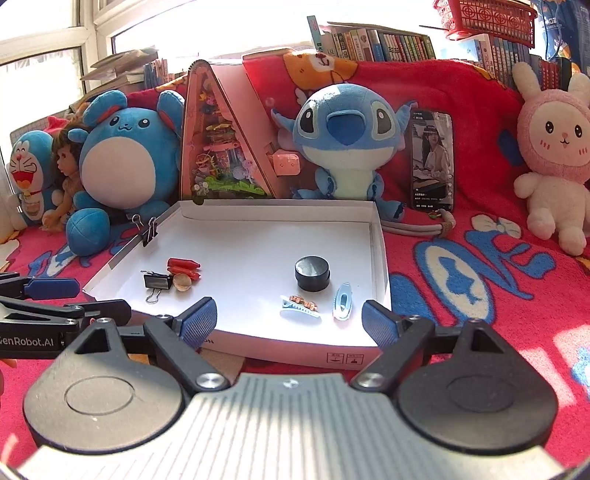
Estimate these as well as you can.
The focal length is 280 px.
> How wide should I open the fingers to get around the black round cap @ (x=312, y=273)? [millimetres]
34 mm
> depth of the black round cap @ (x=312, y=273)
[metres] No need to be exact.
0.26 m
